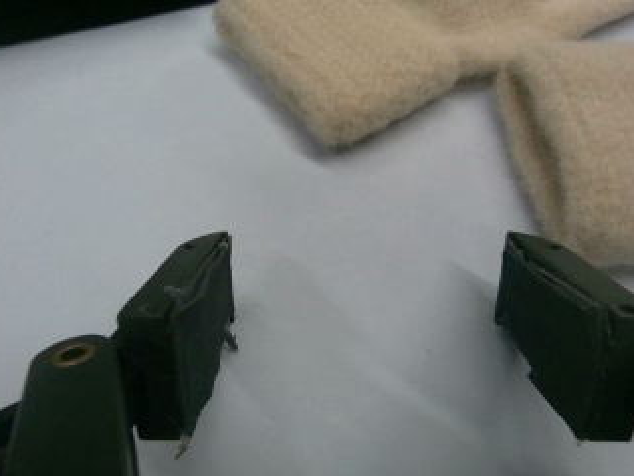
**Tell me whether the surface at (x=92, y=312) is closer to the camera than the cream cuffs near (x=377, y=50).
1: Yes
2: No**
1

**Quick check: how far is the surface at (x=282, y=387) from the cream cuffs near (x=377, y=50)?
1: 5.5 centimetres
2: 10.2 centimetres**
2

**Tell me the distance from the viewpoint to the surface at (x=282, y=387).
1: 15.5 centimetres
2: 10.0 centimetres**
2

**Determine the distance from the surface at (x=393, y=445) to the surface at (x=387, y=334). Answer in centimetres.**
2.5 centimetres

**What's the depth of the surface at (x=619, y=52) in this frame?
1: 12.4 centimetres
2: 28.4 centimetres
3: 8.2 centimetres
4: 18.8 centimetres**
1

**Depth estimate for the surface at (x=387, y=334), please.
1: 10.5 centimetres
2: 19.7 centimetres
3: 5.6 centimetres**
1

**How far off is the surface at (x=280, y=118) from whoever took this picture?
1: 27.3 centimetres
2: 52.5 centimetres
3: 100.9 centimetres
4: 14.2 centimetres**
4

